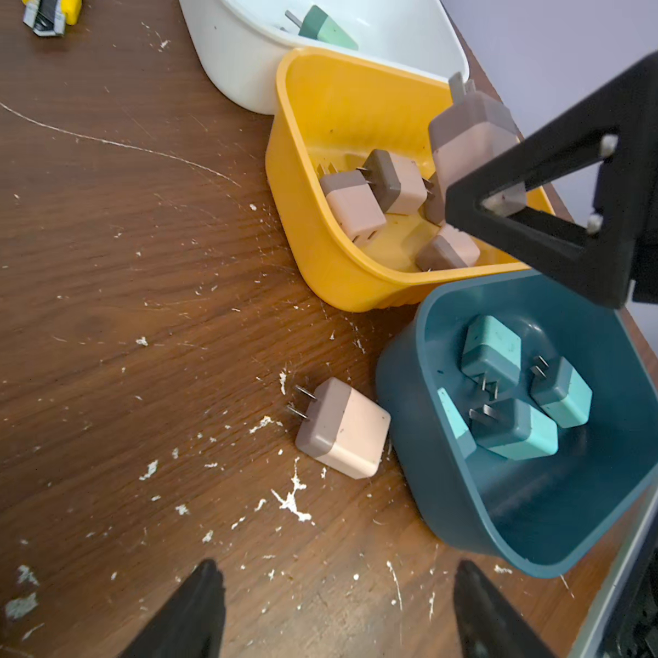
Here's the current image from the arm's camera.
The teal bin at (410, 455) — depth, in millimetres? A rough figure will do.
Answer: 224 mm
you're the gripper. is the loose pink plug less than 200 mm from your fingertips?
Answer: Yes
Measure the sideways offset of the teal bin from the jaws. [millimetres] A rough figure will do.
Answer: Right: 47 mm
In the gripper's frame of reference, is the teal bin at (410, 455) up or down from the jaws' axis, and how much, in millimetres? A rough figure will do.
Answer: Down: 63 mm
